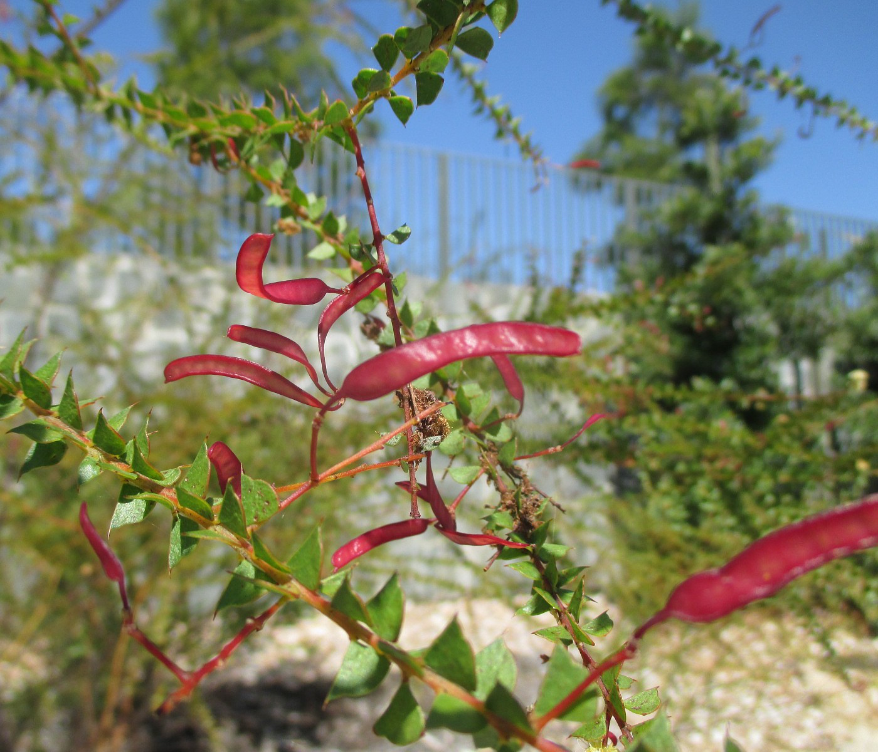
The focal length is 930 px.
- Give me the range from the camera to the pink seed pod near (452, 351).
(A) 0.155 metres
(B) 0.863 metres
(C) 0.275 metres
(D) 0.487 metres
- (A)
- Could you estimate how far the green leaf near (564, 686) is from the camera?
(A) 0.602 metres
(B) 0.139 metres
(C) 0.289 metres
- (B)
- In this picture, how far from the camera is the point at (381, 633)?
(A) 0.076 metres
(B) 0.158 metres
- (B)
- What's the distance from my viewpoint to the pointed leaf near (452, 657)?
(A) 0.291 metres
(B) 0.145 metres
- (B)
- Is distance camera to the point at (380, 381) smaller than 0.1 metres?
(A) Yes
(B) No
- (B)
- What's the camera's distance to the point at (152, 484)?
(A) 0.047 metres
(B) 0.355 metres
(C) 0.092 metres
(D) 0.181 metres
- (D)
